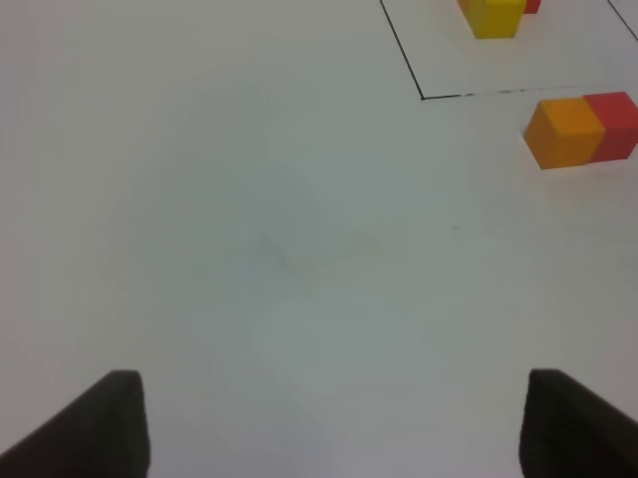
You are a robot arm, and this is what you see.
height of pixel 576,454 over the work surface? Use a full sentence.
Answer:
Measured up from the work surface, pixel 576,454 is at 253 millimetres.
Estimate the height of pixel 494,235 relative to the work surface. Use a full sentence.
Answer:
Pixel 494,235 is 0 millimetres above the work surface.
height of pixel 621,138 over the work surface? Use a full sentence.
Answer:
Measured up from the work surface, pixel 621,138 is at 27 millimetres.
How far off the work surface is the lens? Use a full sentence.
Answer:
The lens's height over the work surface is 354 millimetres.
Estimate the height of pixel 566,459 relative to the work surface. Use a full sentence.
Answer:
Measured up from the work surface, pixel 566,459 is at 250 millimetres.
